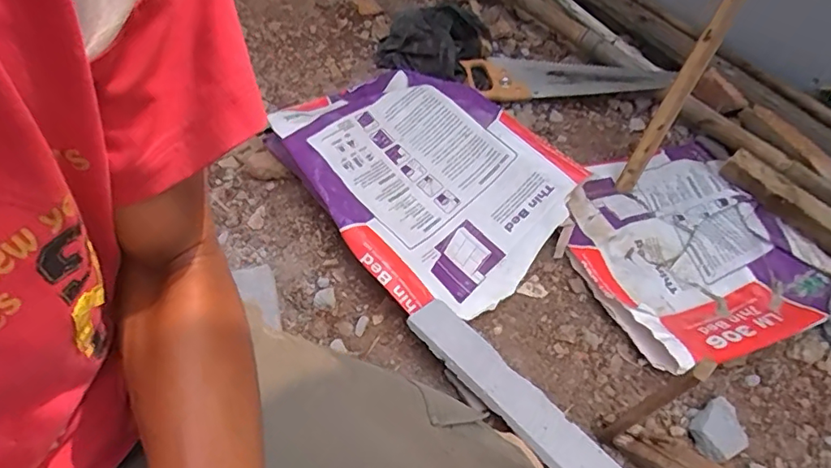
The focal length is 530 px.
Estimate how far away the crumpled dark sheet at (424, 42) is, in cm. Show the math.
Edge pixels: (377, 44), (483, 44)
Actual size ≈ 22.9 cm
Size in pixels = 483 - 377 = 106 px
Depth = focal length × actual size / size in pixels = 530 × 22.9 / 106 = 114.5 cm
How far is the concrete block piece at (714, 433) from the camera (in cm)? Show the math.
Edge pixels: (707, 402), (733, 457)
Actual size ≈ 8.7 cm
Size in pixels = √((733 - 707)² + (457 - 402)²) = 61 px
Depth = focal length × actual size / size in pixels = 530 × 8.7 / 61 = 75.6 cm
